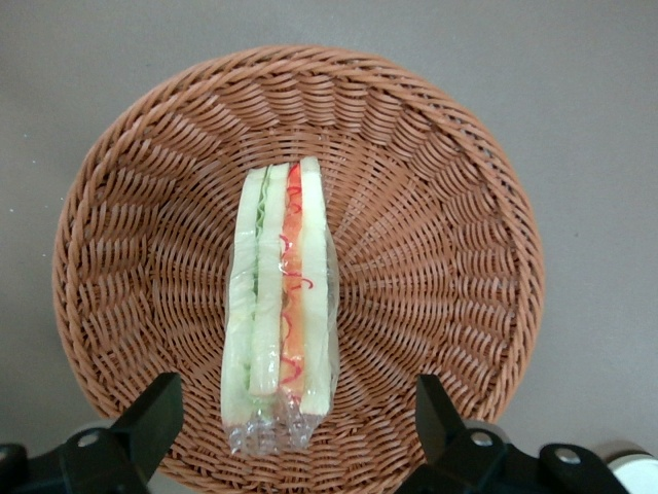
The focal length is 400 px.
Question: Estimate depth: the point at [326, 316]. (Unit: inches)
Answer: That's 7.5 in.

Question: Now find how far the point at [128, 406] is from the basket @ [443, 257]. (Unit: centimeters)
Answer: 23.2 cm or so.

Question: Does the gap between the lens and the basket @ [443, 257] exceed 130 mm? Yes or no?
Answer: yes

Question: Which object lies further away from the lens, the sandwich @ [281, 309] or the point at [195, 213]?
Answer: The farther one is the point at [195, 213].

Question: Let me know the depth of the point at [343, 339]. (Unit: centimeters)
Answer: It's about 28.5 cm away.

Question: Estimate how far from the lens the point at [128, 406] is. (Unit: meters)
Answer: 0.258 m from the camera.

